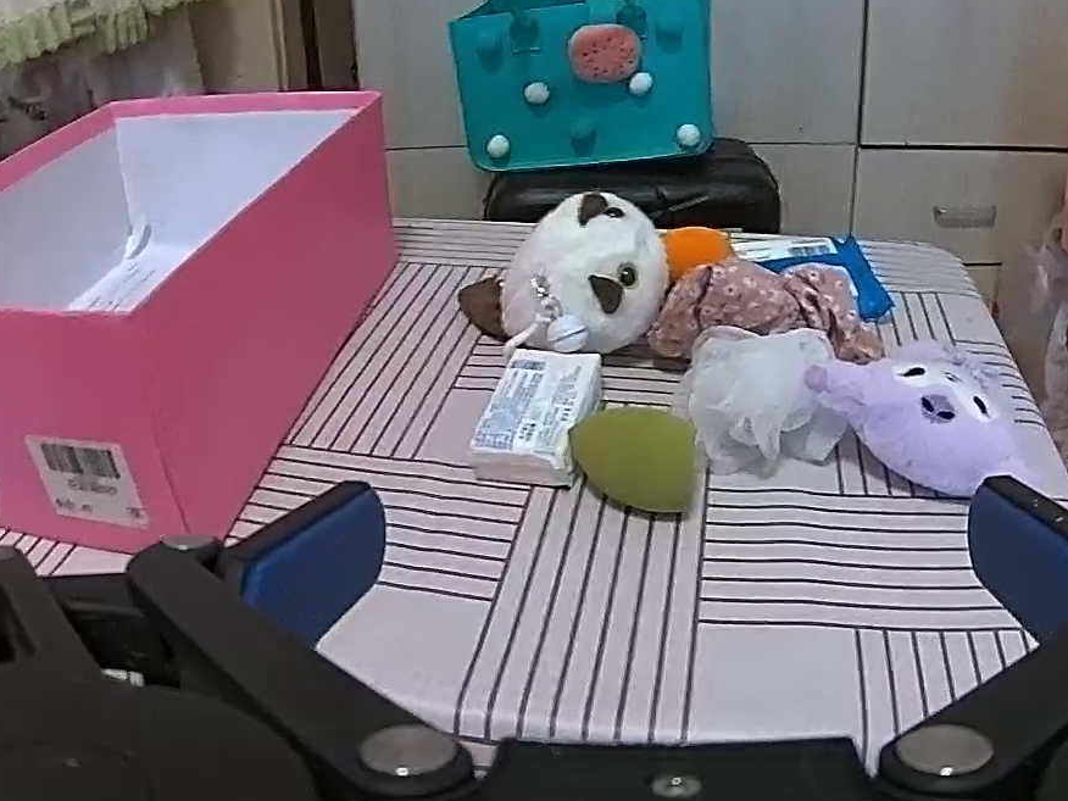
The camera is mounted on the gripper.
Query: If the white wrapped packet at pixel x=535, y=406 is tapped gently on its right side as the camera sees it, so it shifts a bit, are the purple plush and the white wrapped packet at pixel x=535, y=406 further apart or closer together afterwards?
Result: further apart
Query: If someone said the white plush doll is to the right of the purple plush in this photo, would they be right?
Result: no
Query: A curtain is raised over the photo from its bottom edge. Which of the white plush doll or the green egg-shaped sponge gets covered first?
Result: the green egg-shaped sponge
